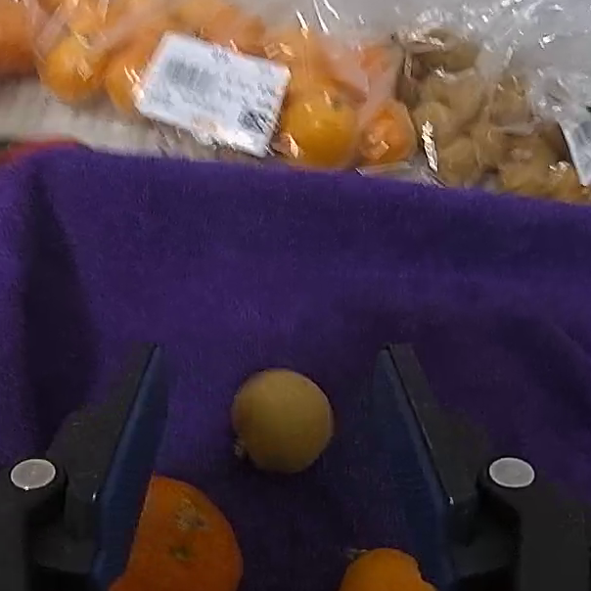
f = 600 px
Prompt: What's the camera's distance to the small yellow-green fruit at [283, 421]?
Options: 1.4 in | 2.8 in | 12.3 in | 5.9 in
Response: 5.9 in

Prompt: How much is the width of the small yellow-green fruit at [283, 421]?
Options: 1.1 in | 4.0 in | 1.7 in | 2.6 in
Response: 1.1 in

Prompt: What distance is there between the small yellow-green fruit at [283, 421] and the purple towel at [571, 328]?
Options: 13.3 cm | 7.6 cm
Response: 13.3 cm

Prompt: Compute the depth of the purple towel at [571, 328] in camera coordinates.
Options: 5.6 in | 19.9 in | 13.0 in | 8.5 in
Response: 8.5 in

